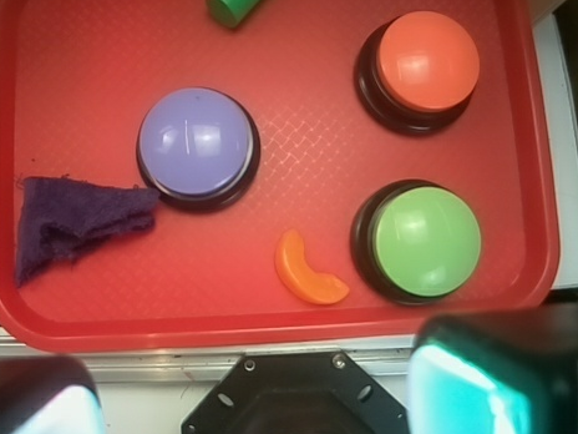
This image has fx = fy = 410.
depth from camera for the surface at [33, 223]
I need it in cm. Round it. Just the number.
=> 25
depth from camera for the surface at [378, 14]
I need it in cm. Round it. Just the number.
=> 32
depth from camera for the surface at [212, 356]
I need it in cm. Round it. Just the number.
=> 28
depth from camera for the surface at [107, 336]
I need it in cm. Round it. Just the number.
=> 26
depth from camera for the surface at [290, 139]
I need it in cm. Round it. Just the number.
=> 30
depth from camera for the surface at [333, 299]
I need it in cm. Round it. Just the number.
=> 28
